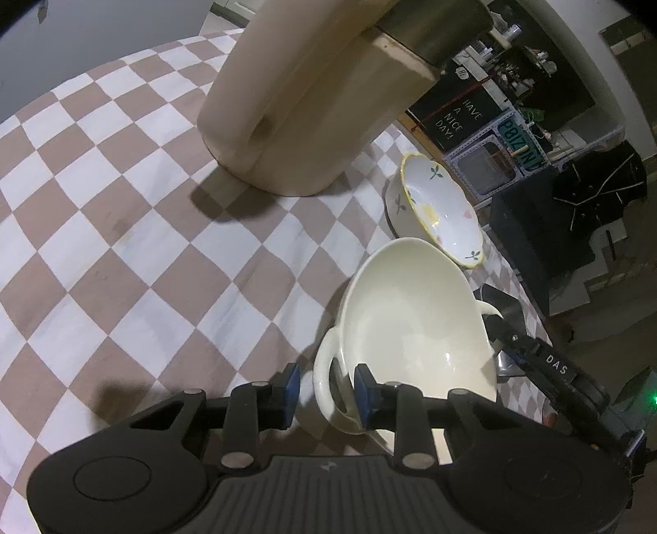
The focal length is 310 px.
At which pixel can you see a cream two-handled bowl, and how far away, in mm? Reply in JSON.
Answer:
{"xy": [415, 328], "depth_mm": 236}

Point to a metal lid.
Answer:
(438,26)

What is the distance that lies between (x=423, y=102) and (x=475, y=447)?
6.539 feet

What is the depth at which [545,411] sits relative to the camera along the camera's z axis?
430 mm

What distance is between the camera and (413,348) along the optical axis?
0.762ft

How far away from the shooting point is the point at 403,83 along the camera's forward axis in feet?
0.48

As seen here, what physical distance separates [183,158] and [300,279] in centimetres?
13.2

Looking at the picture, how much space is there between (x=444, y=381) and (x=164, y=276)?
216 mm

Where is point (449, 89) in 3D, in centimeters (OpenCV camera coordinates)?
(71.9, -124.1, 138.6)

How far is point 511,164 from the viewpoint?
4.826 feet

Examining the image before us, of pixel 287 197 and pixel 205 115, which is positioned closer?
pixel 205 115

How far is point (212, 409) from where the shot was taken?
9.1 cm

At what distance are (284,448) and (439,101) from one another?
1957 millimetres

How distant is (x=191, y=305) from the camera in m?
0.17

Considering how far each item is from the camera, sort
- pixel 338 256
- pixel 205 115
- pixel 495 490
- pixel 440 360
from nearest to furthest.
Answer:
1. pixel 495 490
2. pixel 205 115
3. pixel 440 360
4. pixel 338 256

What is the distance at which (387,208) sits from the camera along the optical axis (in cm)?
31.3

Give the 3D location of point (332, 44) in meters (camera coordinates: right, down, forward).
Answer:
(0.003, -0.131, 0.117)

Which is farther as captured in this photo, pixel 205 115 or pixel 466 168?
pixel 466 168

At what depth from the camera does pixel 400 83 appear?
0.15 m

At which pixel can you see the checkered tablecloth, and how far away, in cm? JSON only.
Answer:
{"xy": [122, 205], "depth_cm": 16.3}
